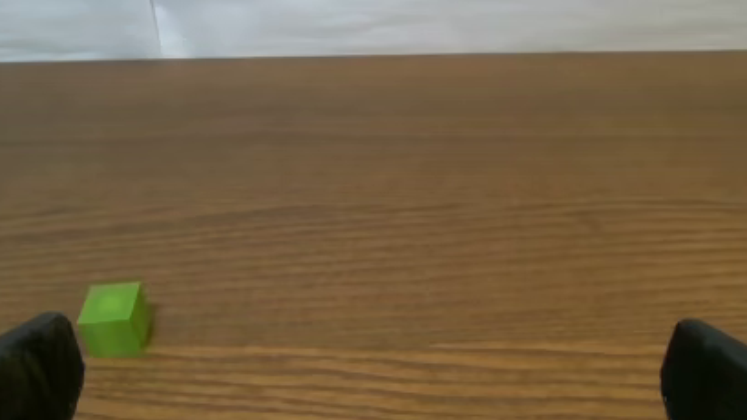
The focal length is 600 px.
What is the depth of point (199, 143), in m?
0.494
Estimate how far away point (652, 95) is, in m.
0.545
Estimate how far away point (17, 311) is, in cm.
34.1
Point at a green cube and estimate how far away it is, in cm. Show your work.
Location: (117, 313)
Opposite edges: (111, 286), (117, 356)
Size in pixels = √((117 − 111)² + (356 − 286)²) = 70 px
Real size ≈ 3.6 cm
Distance from the camera = focal length × real size / size in pixels = 600 × 3.6 / 70 = 30.9 cm
